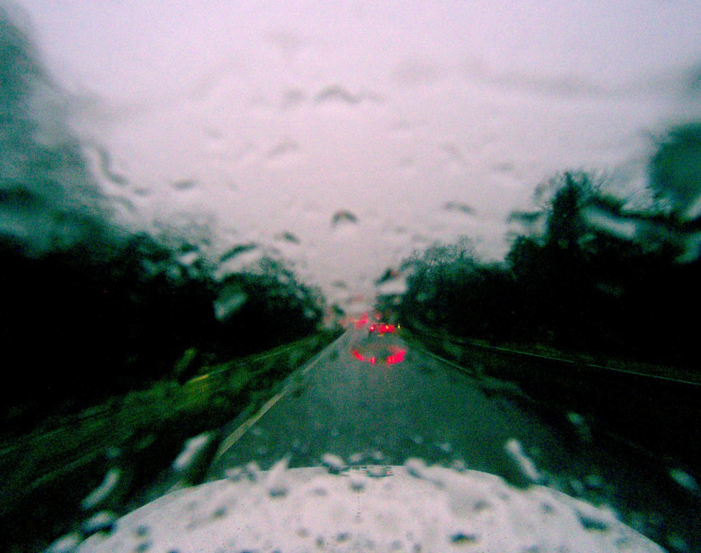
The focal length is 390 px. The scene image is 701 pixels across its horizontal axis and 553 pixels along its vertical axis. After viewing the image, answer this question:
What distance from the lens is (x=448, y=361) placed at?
14557 mm

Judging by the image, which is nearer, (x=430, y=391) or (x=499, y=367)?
(x=430, y=391)

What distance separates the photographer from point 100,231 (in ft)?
39.5

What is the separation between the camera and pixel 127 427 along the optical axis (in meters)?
5.81

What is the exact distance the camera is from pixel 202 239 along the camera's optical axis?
22112 millimetres

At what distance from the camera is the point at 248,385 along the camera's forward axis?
9.35m

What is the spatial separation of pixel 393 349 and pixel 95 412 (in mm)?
22948

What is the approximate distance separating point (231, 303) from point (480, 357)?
55.5 feet

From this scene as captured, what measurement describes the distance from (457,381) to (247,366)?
7.59 m

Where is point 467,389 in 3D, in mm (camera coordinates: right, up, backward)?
(2589, -2455, -8362)

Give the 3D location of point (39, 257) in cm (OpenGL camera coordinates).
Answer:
(-998, 58, -1275)

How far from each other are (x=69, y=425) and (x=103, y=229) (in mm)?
7592

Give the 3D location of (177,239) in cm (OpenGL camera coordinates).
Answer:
(-930, 195, -2146)

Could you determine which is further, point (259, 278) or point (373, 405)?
point (259, 278)

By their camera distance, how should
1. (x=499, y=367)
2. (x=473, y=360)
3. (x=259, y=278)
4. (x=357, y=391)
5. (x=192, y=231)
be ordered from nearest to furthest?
(x=357, y=391)
(x=499, y=367)
(x=473, y=360)
(x=192, y=231)
(x=259, y=278)

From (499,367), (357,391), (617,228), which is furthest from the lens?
(617,228)

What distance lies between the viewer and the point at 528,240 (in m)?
30.2

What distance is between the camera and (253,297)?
102 feet

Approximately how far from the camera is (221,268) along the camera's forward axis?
25.8 m

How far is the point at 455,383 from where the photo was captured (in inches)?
362

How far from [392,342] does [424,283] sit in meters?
39.4

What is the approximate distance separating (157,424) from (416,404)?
168 inches

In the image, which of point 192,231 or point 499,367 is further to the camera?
point 192,231
